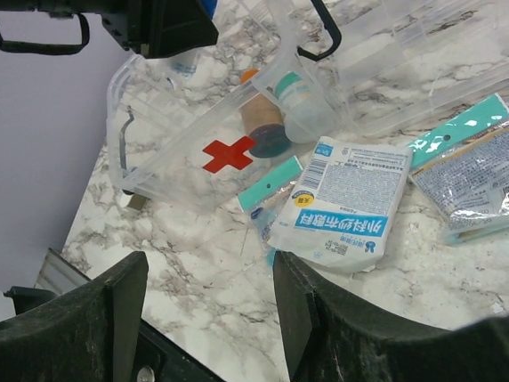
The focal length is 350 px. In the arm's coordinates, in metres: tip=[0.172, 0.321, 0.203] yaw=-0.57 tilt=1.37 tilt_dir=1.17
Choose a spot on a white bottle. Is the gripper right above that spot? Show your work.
White bottle: at (310, 119)
Going straight down, the gripper lands at: (365, 310)
Gap right in the image: about -0.004 m
Gap up in the image: about 0.166 m
Image right, in the arm's axes = (cos(yaw), sin(yaw)) = (cos(-0.57), sin(-0.57)) = (0.842, -0.540)
Image up, in the arm's axes = (-sin(yaw), cos(yaw)) = (0.540, 0.842)
Move = gap right * image right + gap up * image up = -0.004 * (0.842, -0.540) + 0.166 * (0.540, 0.842) = (0.086, 0.142) m
Goal = tip + move = (0.172, 0.321) + (0.086, 0.142) = (0.258, 0.463) m
Length of the move = sqrt(0.086^2 + 0.142^2) = 0.166 m
Lined up (within 0.02 m)? 0.166 >= 0.02, so no
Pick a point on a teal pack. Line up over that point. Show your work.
Teal pack: at (489, 111)
Going straight down, the gripper lands at: (365, 310)
Gap right in the image: about 0.120 m
Gap up in the image: about 0.123 m
Image right, in the arm's axes = (cos(yaw), sin(yaw)) = (cos(-0.57), sin(-0.57)) = (0.842, -0.540)
Image up, in the arm's axes = (-sin(yaw), cos(yaw)) = (0.540, 0.842)
Move = gap right * image right + gap up * image up = 0.120 * (0.842, -0.540) + 0.123 * (0.540, 0.842) = (0.167, 0.039) m
Goal = tip + move = (0.172, 0.321) + (0.167, 0.039) = (0.339, 0.360) m
Length of the move = sqrt(0.167^2 + 0.039^2) = 0.171 m
Lined up before moving (within 0.02 m)? 0.171 >= 0.02, so no
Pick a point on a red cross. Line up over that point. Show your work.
Red cross: at (227, 155)
Going straight down, the gripper lands at: (365, 310)
Gap right in the image: about -0.081 m
Gap up in the image: about 0.147 m
Image right, in the arm's axes = (cos(yaw), sin(yaw)) = (cos(-0.57), sin(-0.57)) = (0.842, -0.540)
Image up, in the arm's axes = (-sin(yaw), cos(yaw)) = (0.540, 0.842)
Move = gap right * image right + gap up * image up = -0.081 * (0.842, -0.540) + 0.147 * (0.540, 0.842) = (0.011, 0.168) m
Goal = tip + move = (0.172, 0.321) + (0.011, 0.168) = (0.183, 0.489) m
Length of the move = sqrt(0.011^2 + 0.168^2) = 0.168 m
Lined up before moving (within 0.02 m)? 0.168 >= 0.02, so no
